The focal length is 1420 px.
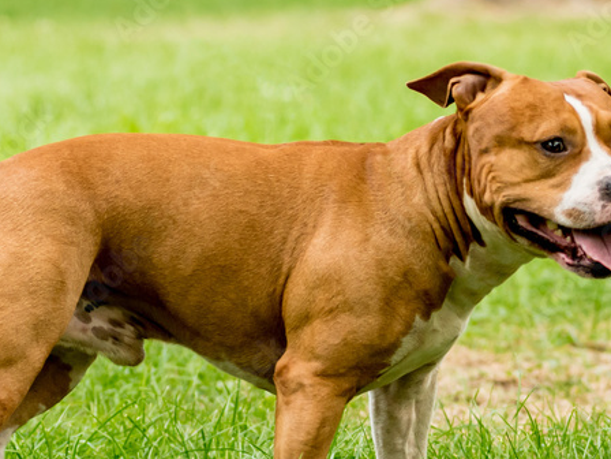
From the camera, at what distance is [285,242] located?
3.48 metres

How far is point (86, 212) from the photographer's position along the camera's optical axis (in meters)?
3.33

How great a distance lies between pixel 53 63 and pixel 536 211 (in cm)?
882

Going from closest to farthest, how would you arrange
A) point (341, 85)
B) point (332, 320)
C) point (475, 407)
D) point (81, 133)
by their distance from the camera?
point (332, 320)
point (475, 407)
point (81, 133)
point (341, 85)

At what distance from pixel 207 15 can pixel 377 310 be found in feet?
47.3

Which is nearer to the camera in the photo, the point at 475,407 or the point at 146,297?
the point at 146,297

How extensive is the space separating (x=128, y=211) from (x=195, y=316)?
0.32 m

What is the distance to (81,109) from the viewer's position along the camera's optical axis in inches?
356

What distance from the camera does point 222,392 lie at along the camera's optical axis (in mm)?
4901

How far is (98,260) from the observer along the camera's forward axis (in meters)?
3.43

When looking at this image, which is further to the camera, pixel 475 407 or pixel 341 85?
pixel 341 85

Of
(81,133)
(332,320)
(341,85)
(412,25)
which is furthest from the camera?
(412,25)

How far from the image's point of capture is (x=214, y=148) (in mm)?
3575

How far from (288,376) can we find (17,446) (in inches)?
43.0

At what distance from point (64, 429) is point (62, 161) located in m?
1.24

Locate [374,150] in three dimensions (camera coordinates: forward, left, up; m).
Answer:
(3.69, -0.18, 0.20)

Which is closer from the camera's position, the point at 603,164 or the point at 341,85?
the point at 603,164

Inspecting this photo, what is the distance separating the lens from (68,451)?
4056 mm

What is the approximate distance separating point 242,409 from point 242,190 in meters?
1.31

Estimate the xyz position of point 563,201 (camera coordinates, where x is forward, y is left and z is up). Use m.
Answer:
(3.31, -0.60, 0.06)

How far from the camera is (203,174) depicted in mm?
3508

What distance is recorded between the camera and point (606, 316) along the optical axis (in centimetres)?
598

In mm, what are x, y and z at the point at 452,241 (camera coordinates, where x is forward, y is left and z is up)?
(3476, -357, -28)
